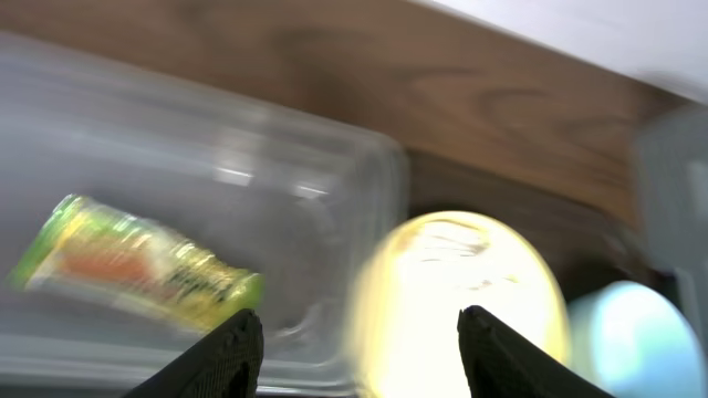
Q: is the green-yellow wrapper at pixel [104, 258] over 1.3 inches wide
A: yes
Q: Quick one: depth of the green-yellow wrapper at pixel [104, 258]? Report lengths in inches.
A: 8.8 inches
